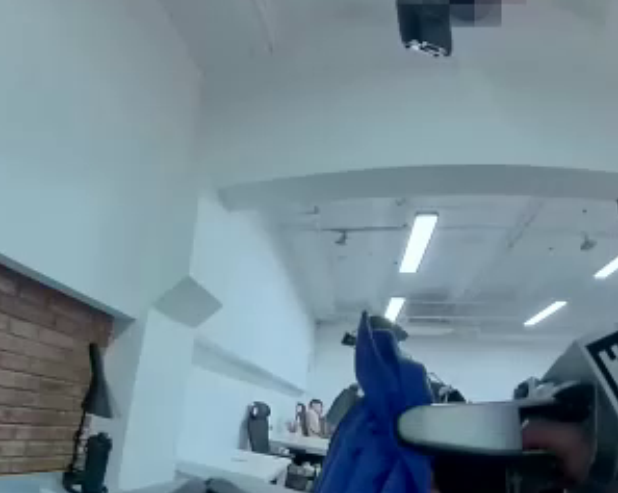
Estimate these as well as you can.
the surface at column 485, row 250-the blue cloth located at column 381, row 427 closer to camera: the blue cloth located at column 381, row 427
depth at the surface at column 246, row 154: 1.7 m
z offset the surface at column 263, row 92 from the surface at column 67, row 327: 1.1 m
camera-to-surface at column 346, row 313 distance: 5.7 m
